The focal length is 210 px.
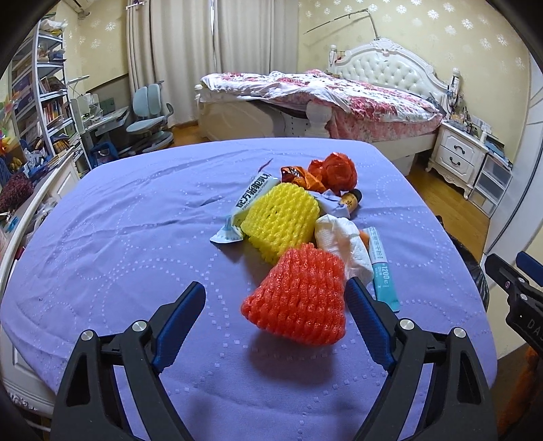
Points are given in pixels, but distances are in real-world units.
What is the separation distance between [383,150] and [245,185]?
42.58 inches

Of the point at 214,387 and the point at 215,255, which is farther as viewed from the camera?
the point at 215,255

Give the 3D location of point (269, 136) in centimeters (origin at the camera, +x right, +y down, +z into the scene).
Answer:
(-1.7, -45.2, 95.9)

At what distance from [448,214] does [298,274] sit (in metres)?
1.69

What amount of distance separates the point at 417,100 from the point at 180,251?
1951 millimetres

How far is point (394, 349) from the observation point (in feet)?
0.19

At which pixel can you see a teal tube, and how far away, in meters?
(381,268), 0.178 meters

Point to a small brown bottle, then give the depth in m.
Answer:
[351, 200], 0.235 m

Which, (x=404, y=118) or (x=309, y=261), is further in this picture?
(x=404, y=118)

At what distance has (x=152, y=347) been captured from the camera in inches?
2.36

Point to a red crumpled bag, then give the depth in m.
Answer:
[336, 168], 0.227 m

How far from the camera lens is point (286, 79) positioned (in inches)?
39.86

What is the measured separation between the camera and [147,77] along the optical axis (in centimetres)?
169.6

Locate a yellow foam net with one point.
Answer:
(281, 220)

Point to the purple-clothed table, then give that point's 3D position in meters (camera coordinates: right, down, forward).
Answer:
[135,237], at (-0.174, 0.012, 0.222)

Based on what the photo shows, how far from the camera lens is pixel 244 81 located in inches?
42.20

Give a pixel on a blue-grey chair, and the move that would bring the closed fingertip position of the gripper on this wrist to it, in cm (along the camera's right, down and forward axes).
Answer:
(149,115), offset (-143.3, -134.2, 170.9)

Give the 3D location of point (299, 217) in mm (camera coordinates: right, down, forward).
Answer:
(22, -9, 174)

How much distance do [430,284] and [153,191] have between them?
40.0 centimetres

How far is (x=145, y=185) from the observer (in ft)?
1.03

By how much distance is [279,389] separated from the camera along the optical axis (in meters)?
0.12

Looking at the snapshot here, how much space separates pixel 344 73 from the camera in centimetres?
218.6

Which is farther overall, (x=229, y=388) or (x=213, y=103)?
(x=213, y=103)
